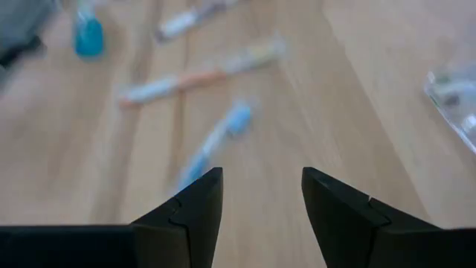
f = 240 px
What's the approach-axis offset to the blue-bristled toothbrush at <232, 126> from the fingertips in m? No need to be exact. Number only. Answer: 0.11
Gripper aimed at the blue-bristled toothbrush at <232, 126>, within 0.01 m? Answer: No
